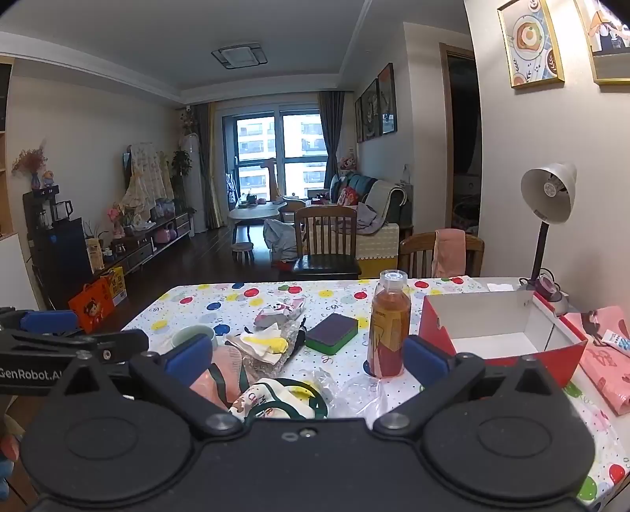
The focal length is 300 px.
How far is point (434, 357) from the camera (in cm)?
10.5
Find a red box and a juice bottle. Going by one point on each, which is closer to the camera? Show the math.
Red box: pixel (497, 326), depth ≈ 52.3 cm
Juice bottle: pixel (390, 303), depth ≈ 42.3 cm
Depths: 42.3 < 52.3
Answer: juice bottle
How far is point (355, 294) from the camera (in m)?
0.776
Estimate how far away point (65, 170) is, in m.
1.944
